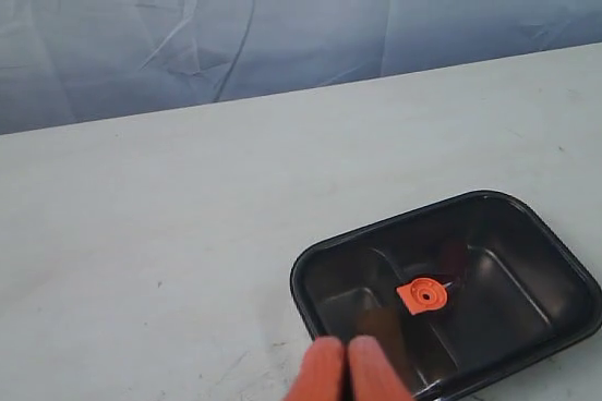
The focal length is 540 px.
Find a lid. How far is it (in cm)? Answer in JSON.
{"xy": [516, 295], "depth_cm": 48.1}
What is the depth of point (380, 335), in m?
0.431
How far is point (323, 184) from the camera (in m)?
0.556
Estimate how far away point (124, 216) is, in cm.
51.3
